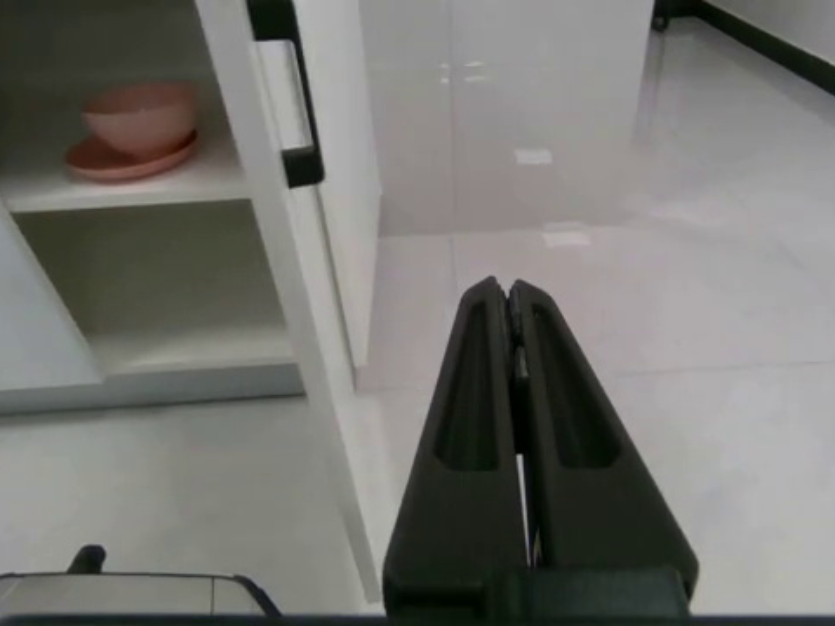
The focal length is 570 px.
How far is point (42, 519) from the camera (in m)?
0.81
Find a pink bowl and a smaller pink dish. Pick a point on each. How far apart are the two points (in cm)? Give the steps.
Pink bowl: pixel (140, 115), depth ≈ 70.4 cm
Smaller pink dish: pixel (96, 162), depth ≈ 74.4 cm
Difference across the image ≈ 9.4 cm
Depth difference = 74.4 − 70.4 = 4.0 cm
Total distance = √(difference across the image² + depth difference²) = √(9.4² + 4.0²) = 10.2 cm
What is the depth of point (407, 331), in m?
1.09
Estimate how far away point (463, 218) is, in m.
1.40
